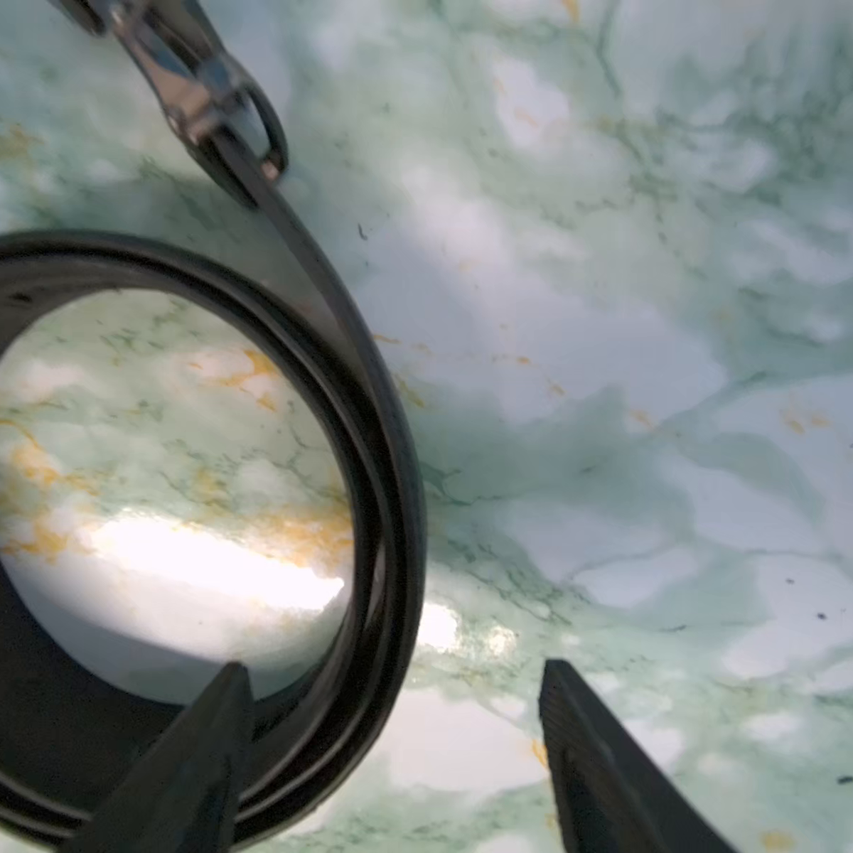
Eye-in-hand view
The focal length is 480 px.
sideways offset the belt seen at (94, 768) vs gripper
Left by 7.9 centimetres.
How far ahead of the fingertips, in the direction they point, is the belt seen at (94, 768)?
About 1.3 centimetres.
